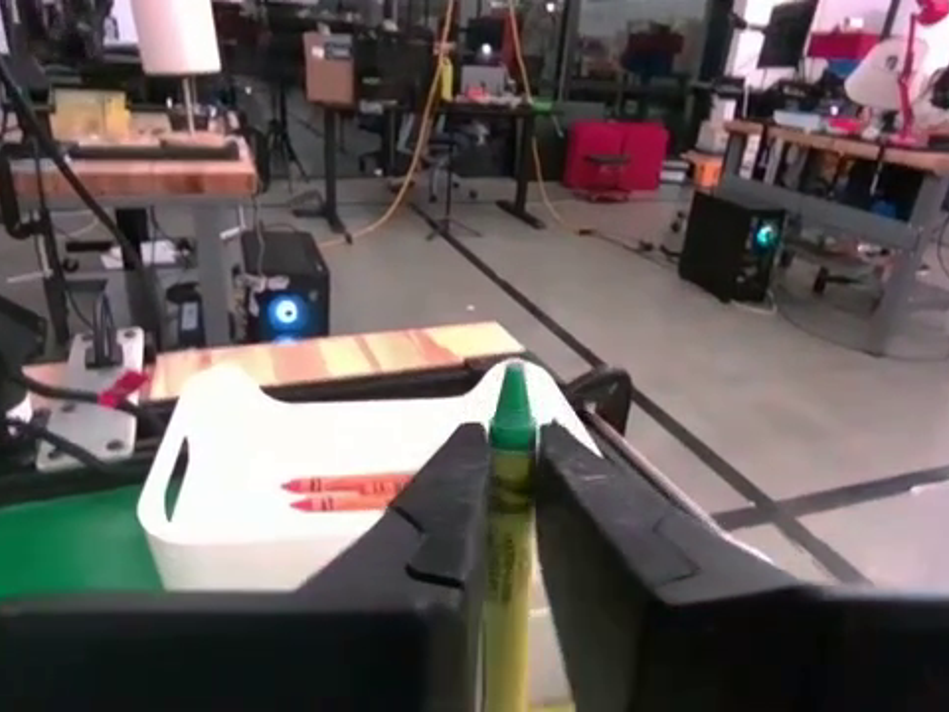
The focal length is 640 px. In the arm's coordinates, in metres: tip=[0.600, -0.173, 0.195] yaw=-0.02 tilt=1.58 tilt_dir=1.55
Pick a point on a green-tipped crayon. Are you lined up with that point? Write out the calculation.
Green-tipped crayon: at (513, 475)
Going straight down, the gripper lands at: (522, 460)
Error right in the image ~ -0.003 m
Error up in the image ~ -0.007 m
Image right, in the arm's axes = (cos(yaw), sin(yaw)) = (cos(-0.02), sin(-0.02)) = (1.000, -0.020)
Image up, in the arm's axes = (-sin(yaw), cos(yaw)) = (0.020, 1.000)
Move = error right * image right + error up * image up = -0.003 * (1.000, -0.020) + (-0.007) * (0.020, 1.000) = (-0.003, -0.007) m
Goal = tip + move = (0.600, -0.173) + (-0.003, -0.007) = (0.597, -0.180) m
Distance to move = sqrt((-0.003)**2 + (-0.007)**2) = 0.008 m
Lined up (within 0.02 m)? 0.008 < 0.02, so yes
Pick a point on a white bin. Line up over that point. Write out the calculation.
White bin: at (258, 493)
Going straight down, the gripper lands at: (522, 460)
Error right in the image ~ -0.104 m
Error up in the image ~ 0.183 m (measured parallel to the ground, though from here the point appears below the landing spot)
Image right, in the arm's axes = (cos(yaw), sin(yaw)) = (cos(-0.02), sin(-0.02)) = (1.000, -0.020)
Image up, in the arm's axes = (-sin(yaw), cos(yaw)) = (0.020, 1.000)
Move = error right * image right + error up * image up = -0.104 * (1.000, -0.020) + 0.183 * (0.020, 1.000) = (-0.100, 0.185) m
Goal = tip + move = (0.600, -0.173) + (-0.100, 0.185) = (0.500, 0.012) m
Distance to move = sqrt((-0.100)**2 + 0.185**2) = 0.210 m
Already lined up (within 0.02 m)? 0.210 >= 0.02, so no
